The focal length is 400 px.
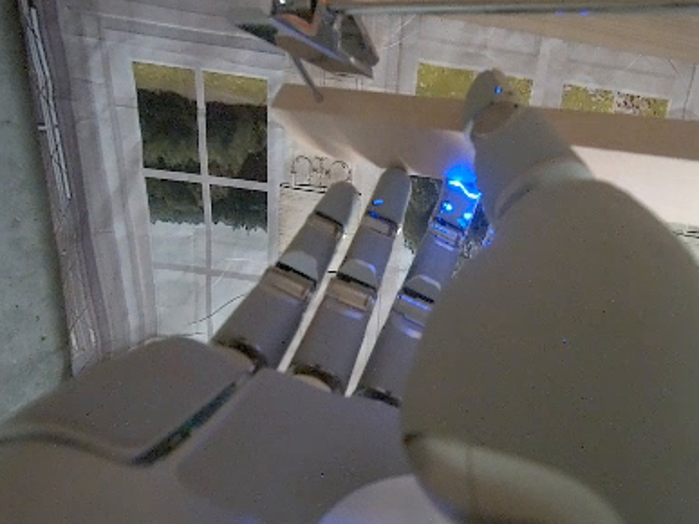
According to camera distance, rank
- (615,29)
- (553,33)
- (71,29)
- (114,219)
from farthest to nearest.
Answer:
(114,219), (71,29), (553,33), (615,29)

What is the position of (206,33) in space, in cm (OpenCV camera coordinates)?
(-16.7, -25.6, 55.9)

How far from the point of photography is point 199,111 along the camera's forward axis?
58.6 centimetres

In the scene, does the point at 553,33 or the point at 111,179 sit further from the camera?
the point at 111,179

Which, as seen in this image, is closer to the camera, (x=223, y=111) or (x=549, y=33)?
(x=549, y=33)

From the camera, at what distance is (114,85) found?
0.59m

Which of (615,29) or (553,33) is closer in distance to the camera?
(615,29)

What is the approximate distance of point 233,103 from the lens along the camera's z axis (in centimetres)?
57.8

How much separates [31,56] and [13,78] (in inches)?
2.27

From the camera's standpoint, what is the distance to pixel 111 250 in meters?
0.65

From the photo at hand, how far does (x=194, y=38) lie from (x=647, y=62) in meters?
0.57

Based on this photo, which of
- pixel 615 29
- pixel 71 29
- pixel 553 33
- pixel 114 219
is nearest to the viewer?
pixel 615 29

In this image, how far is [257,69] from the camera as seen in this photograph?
1.846 ft

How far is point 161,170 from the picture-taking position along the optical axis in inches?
24.15

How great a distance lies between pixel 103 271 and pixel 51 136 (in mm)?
173

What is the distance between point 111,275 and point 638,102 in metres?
0.78

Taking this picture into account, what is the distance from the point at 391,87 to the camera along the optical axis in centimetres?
54.0

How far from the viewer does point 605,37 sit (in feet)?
1.47

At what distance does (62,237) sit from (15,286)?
88 mm

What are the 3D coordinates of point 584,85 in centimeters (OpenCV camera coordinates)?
(30.9, -21.4, 50.2)

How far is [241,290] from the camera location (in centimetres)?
63.4

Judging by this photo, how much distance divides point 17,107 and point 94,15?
173mm

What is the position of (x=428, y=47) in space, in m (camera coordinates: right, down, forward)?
(0.105, -0.248, 0.523)
